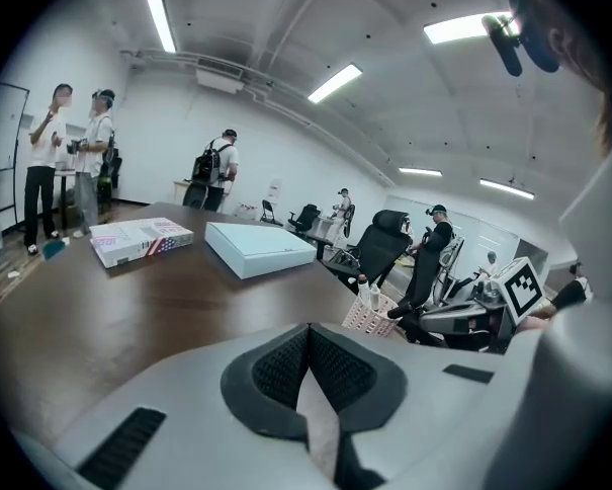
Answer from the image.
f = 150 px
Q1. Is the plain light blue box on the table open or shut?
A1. The light blue box is shut.

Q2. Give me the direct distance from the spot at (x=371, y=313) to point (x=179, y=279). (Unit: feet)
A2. ~1.2 ft.

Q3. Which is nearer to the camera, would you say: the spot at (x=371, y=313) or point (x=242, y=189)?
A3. The spot at (x=371, y=313).

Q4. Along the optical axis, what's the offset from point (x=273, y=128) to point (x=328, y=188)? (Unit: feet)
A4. ~3.7 ft.

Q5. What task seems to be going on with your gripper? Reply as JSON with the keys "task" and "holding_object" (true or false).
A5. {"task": "moving the gripper over a table with two flat boxes on it, perhaps about to handle one", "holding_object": false}

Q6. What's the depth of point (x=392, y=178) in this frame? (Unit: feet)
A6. ~16.0 ft.

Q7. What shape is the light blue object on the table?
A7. A flat rectangular box

